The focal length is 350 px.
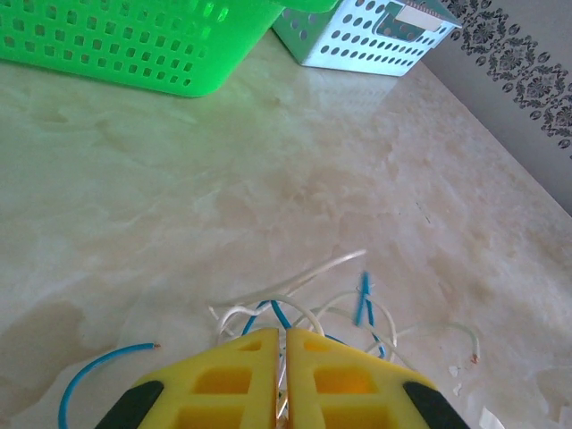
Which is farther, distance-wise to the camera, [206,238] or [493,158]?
[493,158]

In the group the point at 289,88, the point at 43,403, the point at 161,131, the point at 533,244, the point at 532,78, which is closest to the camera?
the point at 43,403

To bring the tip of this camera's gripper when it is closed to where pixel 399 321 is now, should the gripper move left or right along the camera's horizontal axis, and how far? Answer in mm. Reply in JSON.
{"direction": "right", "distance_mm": 69}

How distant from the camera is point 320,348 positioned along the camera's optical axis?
0.08m

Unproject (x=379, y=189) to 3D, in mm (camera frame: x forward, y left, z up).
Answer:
(274, -77, 21)

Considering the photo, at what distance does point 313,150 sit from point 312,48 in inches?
4.32

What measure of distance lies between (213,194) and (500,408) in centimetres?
21.1

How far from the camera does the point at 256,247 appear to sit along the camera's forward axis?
7.22 inches

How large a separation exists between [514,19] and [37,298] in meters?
0.67

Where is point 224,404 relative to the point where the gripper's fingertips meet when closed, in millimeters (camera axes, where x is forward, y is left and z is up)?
(-35, 10, 3)

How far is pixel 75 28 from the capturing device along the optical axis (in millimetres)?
150

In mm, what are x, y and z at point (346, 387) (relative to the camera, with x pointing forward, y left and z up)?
(73, -14, -36)

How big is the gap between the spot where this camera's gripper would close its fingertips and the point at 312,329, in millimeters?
83

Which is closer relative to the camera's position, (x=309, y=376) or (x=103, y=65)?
(x=309, y=376)

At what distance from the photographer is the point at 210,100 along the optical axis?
23.1 cm

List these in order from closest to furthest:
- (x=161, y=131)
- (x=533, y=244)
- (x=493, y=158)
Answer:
(x=161, y=131) → (x=533, y=244) → (x=493, y=158)

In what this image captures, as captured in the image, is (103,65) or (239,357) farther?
(103,65)

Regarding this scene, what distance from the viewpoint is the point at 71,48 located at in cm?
16.0

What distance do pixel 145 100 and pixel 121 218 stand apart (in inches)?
3.24

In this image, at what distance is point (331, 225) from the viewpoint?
0.730 feet

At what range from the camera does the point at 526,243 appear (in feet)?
1.18

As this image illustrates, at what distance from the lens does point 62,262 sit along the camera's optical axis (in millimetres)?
133

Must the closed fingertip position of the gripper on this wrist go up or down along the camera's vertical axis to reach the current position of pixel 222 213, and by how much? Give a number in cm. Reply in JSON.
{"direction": "up", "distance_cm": 3.6}

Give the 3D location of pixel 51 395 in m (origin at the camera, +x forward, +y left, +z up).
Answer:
(0.110, 0.073, -0.057)

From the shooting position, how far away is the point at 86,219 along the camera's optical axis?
147 mm

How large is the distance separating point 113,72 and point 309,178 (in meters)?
0.13

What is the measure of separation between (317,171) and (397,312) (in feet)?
0.35
